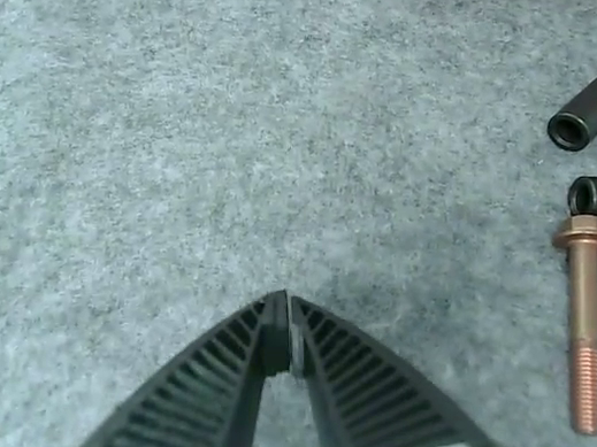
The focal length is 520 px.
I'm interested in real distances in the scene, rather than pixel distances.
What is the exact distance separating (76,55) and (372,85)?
129mm

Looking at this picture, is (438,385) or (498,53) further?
(498,53)

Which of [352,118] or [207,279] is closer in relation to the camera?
[207,279]

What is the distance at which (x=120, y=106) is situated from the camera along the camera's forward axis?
0.218 metres

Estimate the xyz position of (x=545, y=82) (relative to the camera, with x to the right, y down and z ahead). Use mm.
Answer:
(113, -65, 233)

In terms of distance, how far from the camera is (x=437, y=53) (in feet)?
0.782

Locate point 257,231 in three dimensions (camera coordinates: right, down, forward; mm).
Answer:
(-15, 3, 194)

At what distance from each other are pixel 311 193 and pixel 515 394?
101 millimetres

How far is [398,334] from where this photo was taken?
0.586 ft

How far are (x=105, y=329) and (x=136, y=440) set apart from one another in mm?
107

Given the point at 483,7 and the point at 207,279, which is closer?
the point at 207,279

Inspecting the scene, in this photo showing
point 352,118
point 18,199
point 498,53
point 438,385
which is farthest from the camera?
point 498,53

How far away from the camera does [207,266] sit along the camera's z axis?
0.616ft

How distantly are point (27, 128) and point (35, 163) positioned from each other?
0.018 metres

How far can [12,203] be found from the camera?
19.6cm

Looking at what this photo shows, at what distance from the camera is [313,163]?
0.684 feet

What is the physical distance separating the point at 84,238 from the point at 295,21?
5.37 inches

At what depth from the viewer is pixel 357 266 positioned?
0.190 metres

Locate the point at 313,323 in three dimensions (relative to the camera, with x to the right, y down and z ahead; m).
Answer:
(0.003, 0.023, 0.117)

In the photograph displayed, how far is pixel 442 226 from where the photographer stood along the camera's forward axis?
19.8cm

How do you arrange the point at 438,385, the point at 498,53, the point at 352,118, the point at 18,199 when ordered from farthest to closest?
1. the point at 498,53
2. the point at 352,118
3. the point at 18,199
4. the point at 438,385

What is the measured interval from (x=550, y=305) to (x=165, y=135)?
6.35 inches

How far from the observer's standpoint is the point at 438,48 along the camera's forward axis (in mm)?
240
